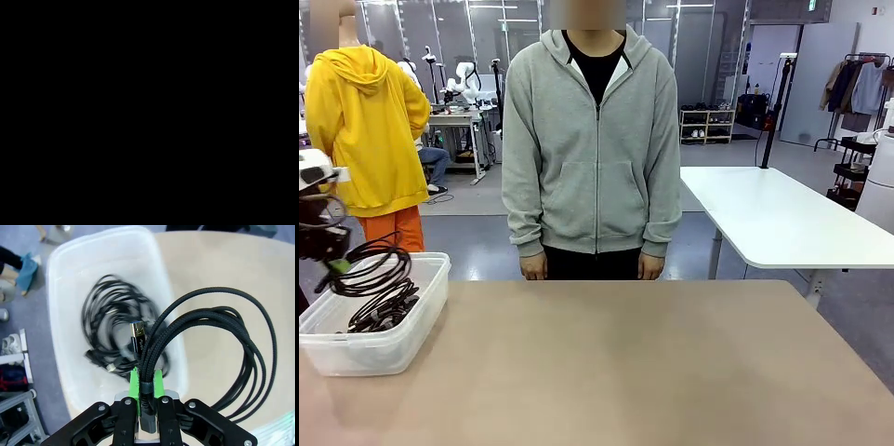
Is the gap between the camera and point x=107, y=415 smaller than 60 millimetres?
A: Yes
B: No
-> B
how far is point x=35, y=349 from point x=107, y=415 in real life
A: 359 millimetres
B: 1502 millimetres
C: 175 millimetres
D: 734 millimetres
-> B
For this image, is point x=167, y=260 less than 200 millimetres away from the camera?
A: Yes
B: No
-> B
